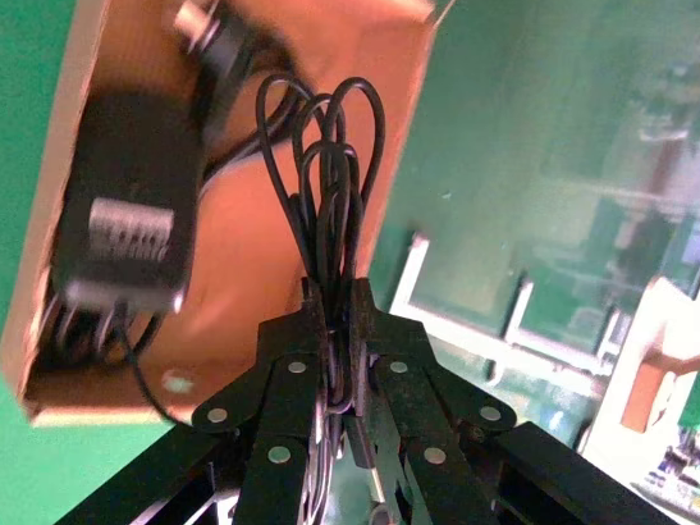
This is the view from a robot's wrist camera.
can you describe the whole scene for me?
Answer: a black gripper is holding a looped bundle of black cable over an open cardboard box. inside the box there's a black power adapter with a label and more cable. the surface around it is green, with a shiny, reflective area and some white parts off to the right.
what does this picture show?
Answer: it shows a black robot-style gripper pinching a coiled black cable above a cardboard box that has a black adapter in it.
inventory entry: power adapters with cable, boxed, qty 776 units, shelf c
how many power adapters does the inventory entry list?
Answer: 776 units
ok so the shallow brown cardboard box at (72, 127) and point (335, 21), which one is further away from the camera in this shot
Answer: Point (335, 21)
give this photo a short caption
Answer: gripper holding a bundled black cable
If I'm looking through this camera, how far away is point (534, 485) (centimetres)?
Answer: 9.0 cm
